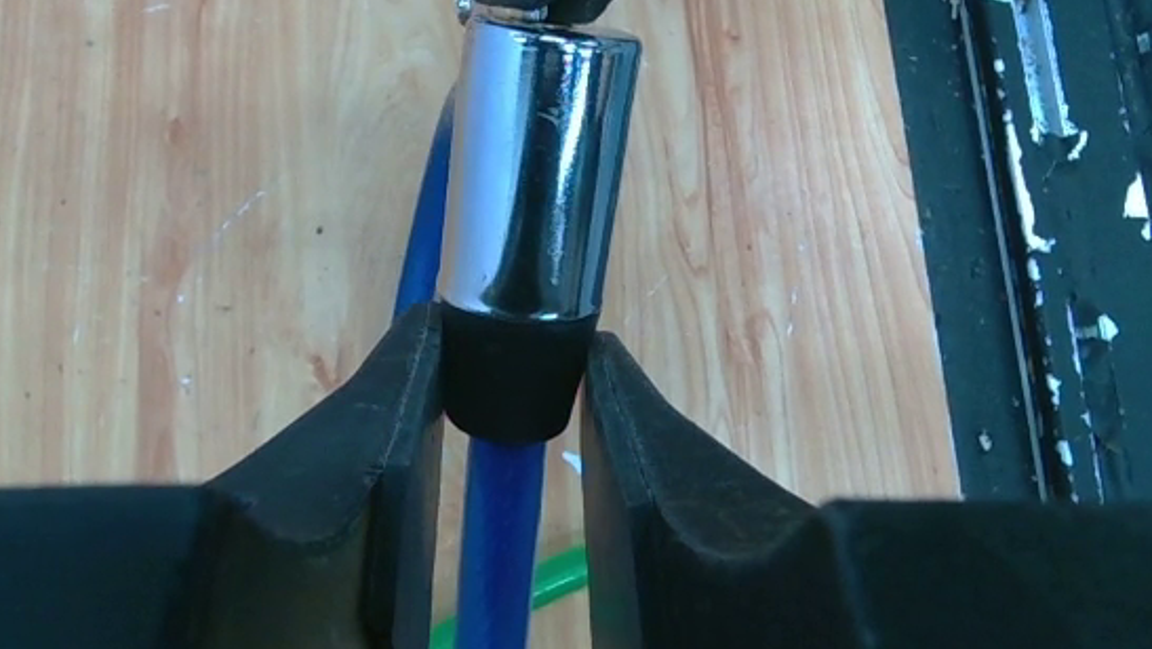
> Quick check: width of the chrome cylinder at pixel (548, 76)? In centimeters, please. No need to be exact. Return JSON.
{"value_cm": 2}
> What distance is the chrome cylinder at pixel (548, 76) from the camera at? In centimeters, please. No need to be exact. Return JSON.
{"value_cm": 11}
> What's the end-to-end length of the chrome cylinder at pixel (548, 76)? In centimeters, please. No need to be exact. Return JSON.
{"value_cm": 4}
